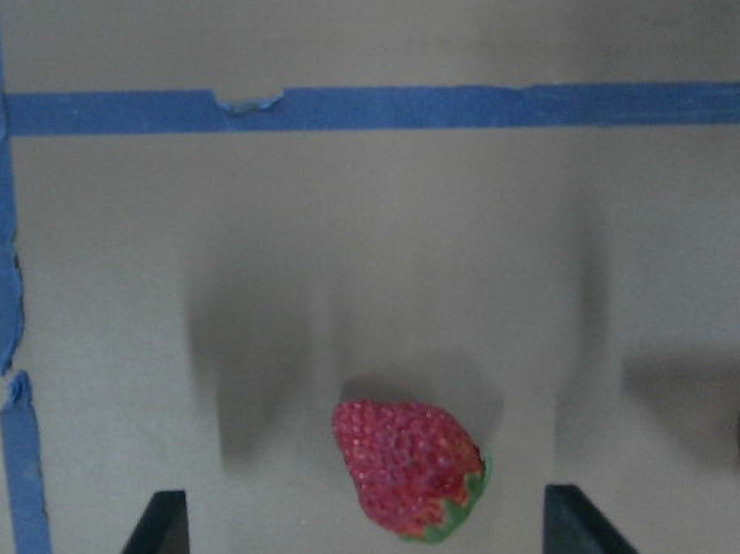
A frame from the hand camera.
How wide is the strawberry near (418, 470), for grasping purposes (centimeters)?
My estimate is 3.8 centimeters.
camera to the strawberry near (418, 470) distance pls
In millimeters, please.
Around 140 millimeters.
